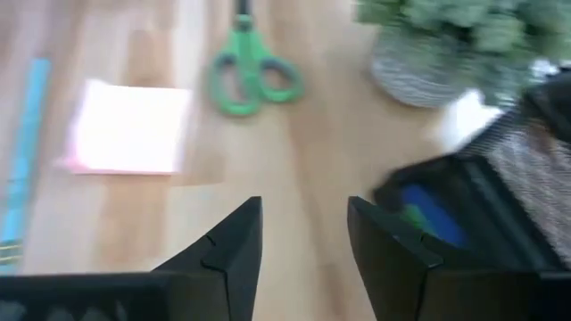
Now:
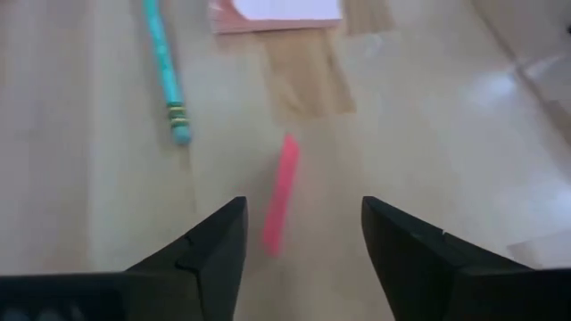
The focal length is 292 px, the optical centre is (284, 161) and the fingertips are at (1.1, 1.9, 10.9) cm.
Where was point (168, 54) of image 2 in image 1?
[24, 194]
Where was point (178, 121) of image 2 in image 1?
[9, 259]
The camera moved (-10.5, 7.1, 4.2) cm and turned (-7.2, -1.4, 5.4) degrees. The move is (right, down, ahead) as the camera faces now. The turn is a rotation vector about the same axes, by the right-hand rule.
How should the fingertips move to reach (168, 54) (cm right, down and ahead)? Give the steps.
Match in image 1: (24, 194)
Lens distortion: small
Corrected for the turn = (24, 194) rotated by (7.2, 1.4, -5.4) degrees = (42, 180)
Disparity in x = 42 − 168 = -126 px
Pixels from centre = 42 − 284 = -242 px
Depth = (focal length × move right − pixels from centre × move ahead) ÷ disparity = (292 × (-10.5) − (-242) × 4.2) ÷ (-126) = (-3066 − (-1016.4)) ÷ (-126) = -2049.6 ÷ (-126) = 16.3 cm
Right of the camera = (x − centre x) × depth ÷ focal length = (168 − 284) × 16.3 ÷ 292 = -6.5 cm
Down from the camera = (y − centre y) × depth ÷ focal length = (54 − 161) × 16.3 ÷ 292 = -6.0 cm
From the fingertips = (right, down, depth) − fingertips = (-6.5, -6.0, 16.3) − (1.1, 1.9, 10.9) = (-7.6, -7.9, 5.4) cm
Would closing now pinch that exact spot? no
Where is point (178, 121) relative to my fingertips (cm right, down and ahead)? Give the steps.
Match in image 1: (9, 259)
Lens distortion: small
Corrected for the turn = (9, 259) rotated by (7.2, 1.4, -5.4) degrees = (40, 241)
Disparity in x = 40 − 178 = -138 px
Pixels from centre = 40 − 284 = -244 px
Depth = (focal length × move right − pixels from centre × move ahead) ÷ disparity = (292 × (-10.5) − (-244) × 4.2) ÷ (-138) = (-3066 − (-1024.8)) ÷ (-138) = -2041.2 ÷ (-138) = 14.8 cm
Right of the camera = (x − centre x) × depth ÷ focal length = (178 − 284) × 14.8 ÷ 292 = -5.4 cm
Down from the camera = (y − centre y) × depth ÷ focal length = (121 − 161) × 14.8 ÷ 292 = -2.0 cm
From the fingertips = (right, down, depth) − fingertips = (-5.4, -2.0, 14.8) − (1.1, 1.9, 10.9) = (-6.5, -3.9, 3.9) cm
Would closing now pinch that exact spot? no
